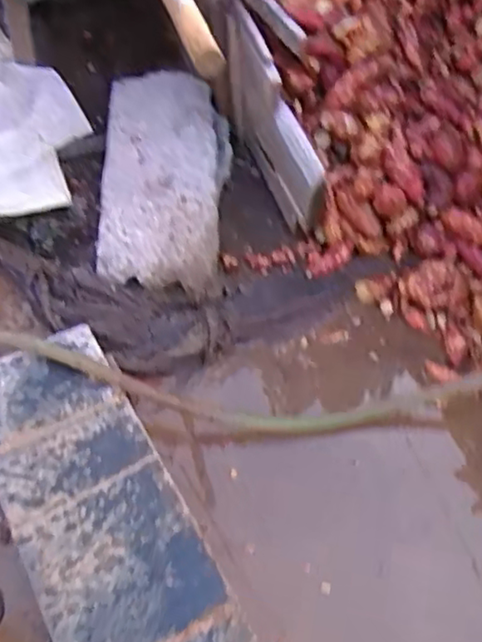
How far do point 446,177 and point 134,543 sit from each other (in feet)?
3.736

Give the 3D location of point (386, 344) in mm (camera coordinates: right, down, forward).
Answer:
(359, 59, 1649)

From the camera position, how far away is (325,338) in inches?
65.14

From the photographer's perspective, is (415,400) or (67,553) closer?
(67,553)

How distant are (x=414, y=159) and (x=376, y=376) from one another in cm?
55.9

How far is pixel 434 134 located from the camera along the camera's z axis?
1.700 m

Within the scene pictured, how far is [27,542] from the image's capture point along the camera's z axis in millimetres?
1257

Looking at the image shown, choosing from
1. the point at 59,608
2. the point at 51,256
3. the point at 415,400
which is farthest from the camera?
the point at 51,256

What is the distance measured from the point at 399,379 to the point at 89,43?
1669mm

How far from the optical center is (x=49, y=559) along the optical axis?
1236 mm

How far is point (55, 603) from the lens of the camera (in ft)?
3.916

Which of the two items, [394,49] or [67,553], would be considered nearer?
[67,553]

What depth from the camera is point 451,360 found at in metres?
1.673

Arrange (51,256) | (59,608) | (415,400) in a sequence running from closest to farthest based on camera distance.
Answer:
(59,608)
(415,400)
(51,256)

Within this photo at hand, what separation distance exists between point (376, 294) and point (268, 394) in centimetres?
40.4

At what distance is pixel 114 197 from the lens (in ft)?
5.718

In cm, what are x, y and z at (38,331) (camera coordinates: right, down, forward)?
(-50.1, 2.8, 163.4)

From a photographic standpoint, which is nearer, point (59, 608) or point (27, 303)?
point (59, 608)

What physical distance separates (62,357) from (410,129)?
102.2 cm

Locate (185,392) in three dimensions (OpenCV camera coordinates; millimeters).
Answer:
(-132, 171, 1575)

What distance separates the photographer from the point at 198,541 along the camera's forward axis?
1.248 meters

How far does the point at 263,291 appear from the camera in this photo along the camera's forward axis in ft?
5.884

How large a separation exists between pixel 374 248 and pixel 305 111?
400 millimetres
